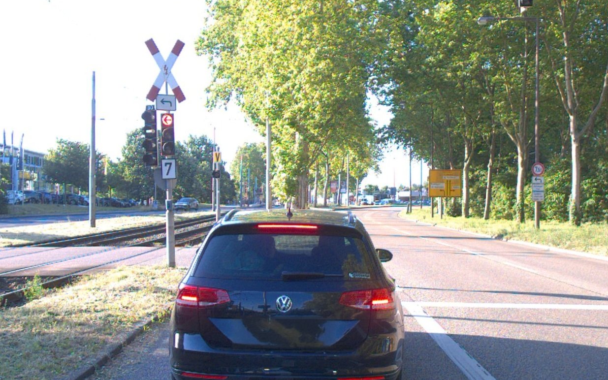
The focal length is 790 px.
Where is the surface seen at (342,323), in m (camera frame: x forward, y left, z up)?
(5.35, -0.26, -0.86)

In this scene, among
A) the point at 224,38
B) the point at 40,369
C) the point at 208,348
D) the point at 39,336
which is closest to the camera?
the point at 208,348

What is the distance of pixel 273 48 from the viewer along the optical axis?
3726 centimetres

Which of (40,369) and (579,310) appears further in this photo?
(579,310)

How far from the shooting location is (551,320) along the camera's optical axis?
10.5 meters

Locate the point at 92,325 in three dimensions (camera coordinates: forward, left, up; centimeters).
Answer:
(885, 234, -143)

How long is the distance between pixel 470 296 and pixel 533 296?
3.53 ft

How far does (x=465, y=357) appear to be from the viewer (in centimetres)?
804

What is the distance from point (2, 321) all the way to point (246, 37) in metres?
36.3

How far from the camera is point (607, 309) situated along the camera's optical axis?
1181cm

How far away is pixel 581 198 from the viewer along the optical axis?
51718mm

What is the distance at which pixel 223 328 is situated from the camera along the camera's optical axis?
539 cm

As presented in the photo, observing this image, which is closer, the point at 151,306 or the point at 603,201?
the point at 151,306

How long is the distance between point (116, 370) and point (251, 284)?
2.48 metres

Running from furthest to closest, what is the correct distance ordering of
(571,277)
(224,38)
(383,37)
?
(224,38)
(383,37)
(571,277)

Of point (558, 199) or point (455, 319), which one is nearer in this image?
point (455, 319)

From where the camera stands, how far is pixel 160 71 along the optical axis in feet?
53.0

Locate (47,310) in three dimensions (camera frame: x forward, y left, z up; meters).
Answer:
(9.95, 3.20, -1.43)

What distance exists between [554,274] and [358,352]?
13.5 m

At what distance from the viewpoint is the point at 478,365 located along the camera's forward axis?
762 cm

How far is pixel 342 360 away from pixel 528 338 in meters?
4.38

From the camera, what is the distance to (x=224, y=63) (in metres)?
61.6

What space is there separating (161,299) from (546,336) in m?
5.34
